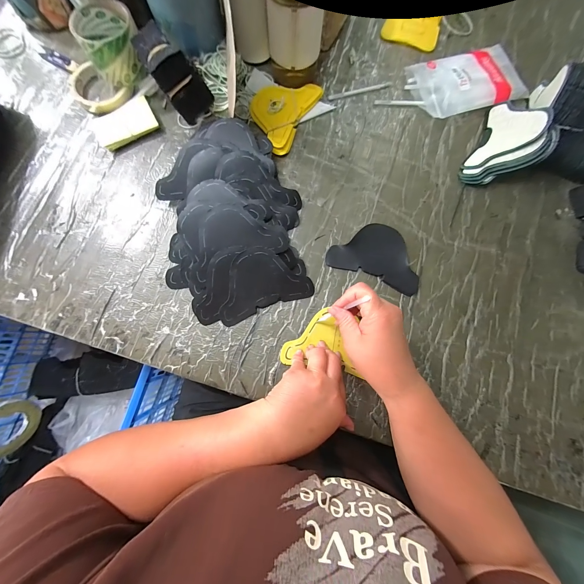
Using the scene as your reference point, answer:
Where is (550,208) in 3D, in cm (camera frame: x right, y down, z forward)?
(39.7, -12.9, 38.7)

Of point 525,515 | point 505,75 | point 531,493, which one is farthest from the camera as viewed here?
point 525,515

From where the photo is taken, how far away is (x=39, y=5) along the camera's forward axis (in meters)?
0.408

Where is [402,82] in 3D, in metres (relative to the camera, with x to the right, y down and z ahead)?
(0.189, -0.360, 0.432)

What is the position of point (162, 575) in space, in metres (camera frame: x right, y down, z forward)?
(-0.078, 0.170, 0.151)

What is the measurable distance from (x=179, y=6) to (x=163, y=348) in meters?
0.491

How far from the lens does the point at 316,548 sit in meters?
0.190

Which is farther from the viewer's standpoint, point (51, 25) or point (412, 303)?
point (51, 25)

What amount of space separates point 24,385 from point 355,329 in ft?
2.926

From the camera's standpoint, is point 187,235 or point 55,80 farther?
point 55,80

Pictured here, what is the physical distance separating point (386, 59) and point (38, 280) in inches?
26.04

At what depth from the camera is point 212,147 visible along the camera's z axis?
1.188 ft

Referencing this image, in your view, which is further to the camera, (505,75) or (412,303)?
(505,75)

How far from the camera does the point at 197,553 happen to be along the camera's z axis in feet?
0.539

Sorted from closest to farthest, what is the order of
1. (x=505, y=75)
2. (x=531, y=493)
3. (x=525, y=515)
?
1. (x=531, y=493)
2. (x=505, y=75)
3. (x=525, y=515)

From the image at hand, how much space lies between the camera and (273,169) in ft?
1.253

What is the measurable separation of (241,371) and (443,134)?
0.489 meters

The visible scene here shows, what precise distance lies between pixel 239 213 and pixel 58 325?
292 millimetres

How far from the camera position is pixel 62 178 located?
397 millimetres

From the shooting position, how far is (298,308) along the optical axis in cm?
36.0

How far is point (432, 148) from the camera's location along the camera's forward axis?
409 millimetres

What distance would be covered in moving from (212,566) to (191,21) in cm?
63.3

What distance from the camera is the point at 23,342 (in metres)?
0.647
